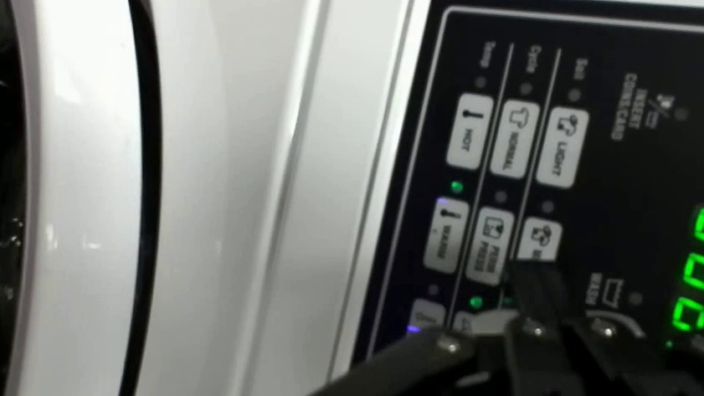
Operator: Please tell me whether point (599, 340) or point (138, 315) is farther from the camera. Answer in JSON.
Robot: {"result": "point (138, 315)"}
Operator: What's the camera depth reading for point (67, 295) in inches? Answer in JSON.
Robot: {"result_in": 10.1}
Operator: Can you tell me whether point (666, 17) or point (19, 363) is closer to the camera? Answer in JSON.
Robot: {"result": "point (666, 17)"}
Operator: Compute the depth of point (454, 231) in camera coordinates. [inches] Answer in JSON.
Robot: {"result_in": 7.4}
